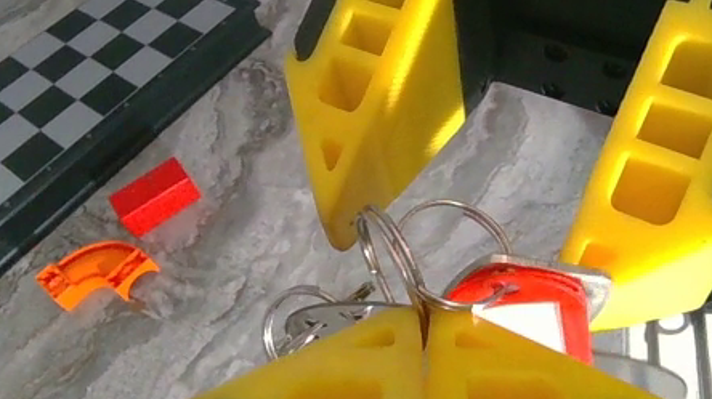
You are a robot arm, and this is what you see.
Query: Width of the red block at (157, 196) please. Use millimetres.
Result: 40 mm.
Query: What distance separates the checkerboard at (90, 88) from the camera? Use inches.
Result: 22.2 in.
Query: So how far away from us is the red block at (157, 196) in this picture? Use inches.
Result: 19.3 in.
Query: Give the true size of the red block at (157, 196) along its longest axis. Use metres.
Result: 0.058 m.
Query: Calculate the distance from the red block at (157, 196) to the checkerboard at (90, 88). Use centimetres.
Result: 14.6 cm.
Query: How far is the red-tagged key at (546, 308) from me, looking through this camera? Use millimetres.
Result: 89 mm.
